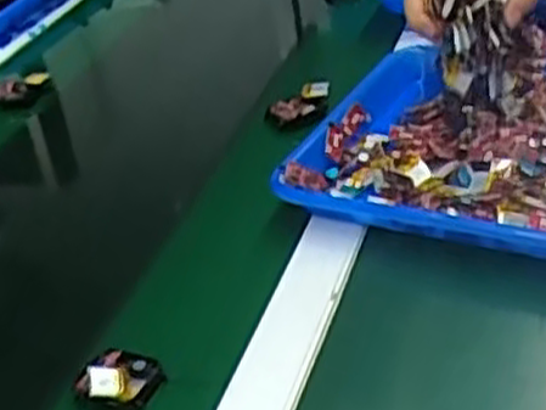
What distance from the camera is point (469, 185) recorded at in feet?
2.031

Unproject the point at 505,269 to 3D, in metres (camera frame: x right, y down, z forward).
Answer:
(0.144, 0.040, 0.578)

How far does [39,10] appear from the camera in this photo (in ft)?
3.513

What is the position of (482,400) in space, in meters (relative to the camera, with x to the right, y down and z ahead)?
(0.108, 0.101, 0.483)

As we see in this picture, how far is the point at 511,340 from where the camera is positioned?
20.71 inches

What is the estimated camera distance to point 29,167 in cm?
259.7

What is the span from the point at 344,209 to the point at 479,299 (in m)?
0.105

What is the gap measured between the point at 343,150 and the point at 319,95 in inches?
4.13

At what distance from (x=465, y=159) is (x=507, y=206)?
0.067 meters

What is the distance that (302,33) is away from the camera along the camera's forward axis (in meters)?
1.876

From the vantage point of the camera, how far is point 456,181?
62.1 centimetres

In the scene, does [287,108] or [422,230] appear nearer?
[422,230]

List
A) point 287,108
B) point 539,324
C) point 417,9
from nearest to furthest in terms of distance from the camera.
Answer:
1. point 539,324
2. point 417,9
3. point 287,108

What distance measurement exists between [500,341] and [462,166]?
14.1cm

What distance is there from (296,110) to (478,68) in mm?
164

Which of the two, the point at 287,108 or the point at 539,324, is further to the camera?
the point at 287,108

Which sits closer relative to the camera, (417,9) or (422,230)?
(422,230)

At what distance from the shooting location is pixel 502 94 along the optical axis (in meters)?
0.714

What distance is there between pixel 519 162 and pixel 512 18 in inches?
4.44

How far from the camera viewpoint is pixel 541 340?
523mm

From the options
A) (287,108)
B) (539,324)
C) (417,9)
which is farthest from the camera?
(287,108)

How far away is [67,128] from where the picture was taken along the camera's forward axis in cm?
263.4

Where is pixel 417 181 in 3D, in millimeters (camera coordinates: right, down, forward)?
(97, -15, 625)
